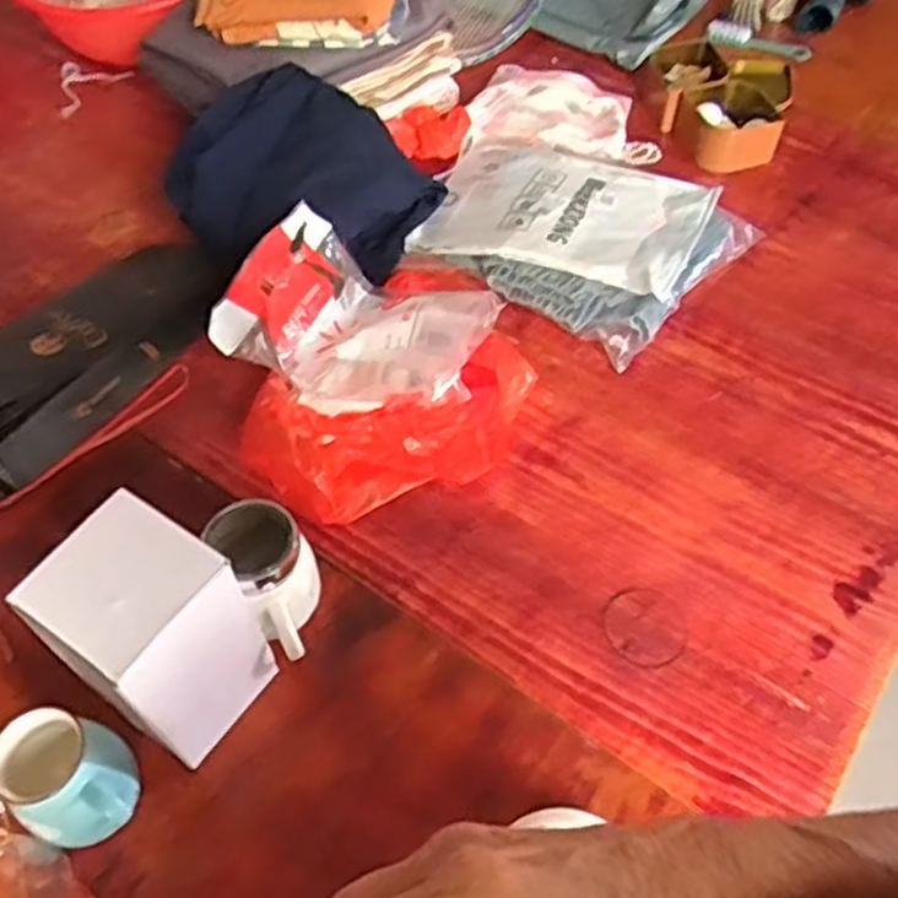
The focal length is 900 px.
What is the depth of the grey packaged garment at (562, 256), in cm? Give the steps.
Opposite edges: (454, 167), (691, 290)
Physical size ≈ 30.7 cm
Apparent size = √((691 − 454)² + (290 − 167)²) = 267 px
Depth = focal length × physical size / apparent size = 900 × 30.7 / 267 = 103.5 cm
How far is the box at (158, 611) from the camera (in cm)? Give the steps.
Opposite edges: (61, 541), (250, 705)
Physical size ≈ 18.5 cm
Apparent size = √((250 − 61)² + (705 − 541)²) = 250 px
Depth = focal length × physical size / apparent size = 900 × 18.5 / 250 = 66.6 cm
